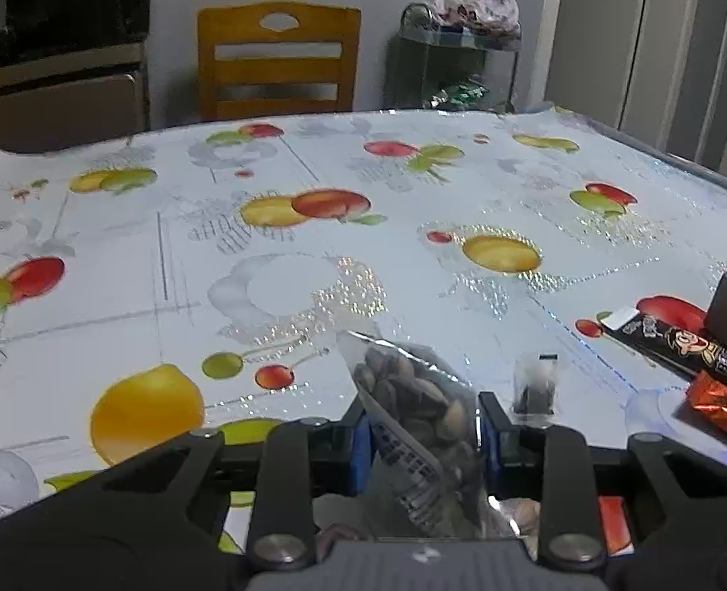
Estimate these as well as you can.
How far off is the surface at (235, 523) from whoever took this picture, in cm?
About 15.7 centimetres.

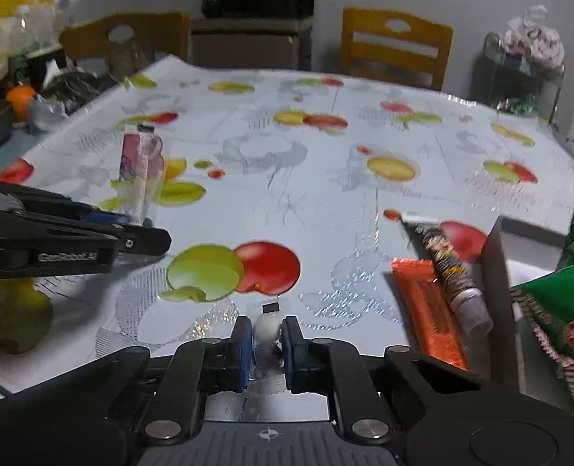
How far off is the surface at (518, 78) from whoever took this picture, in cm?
About 112.5 centimetres.

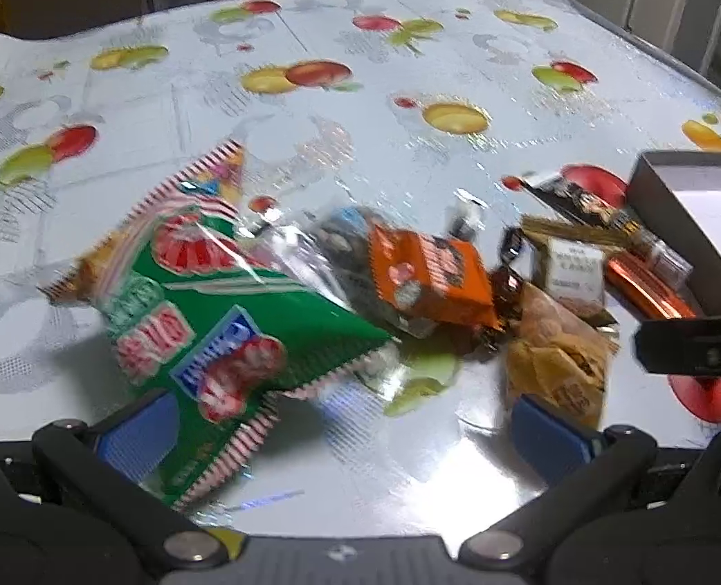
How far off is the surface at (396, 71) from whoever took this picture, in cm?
About 45.2 centimetres.

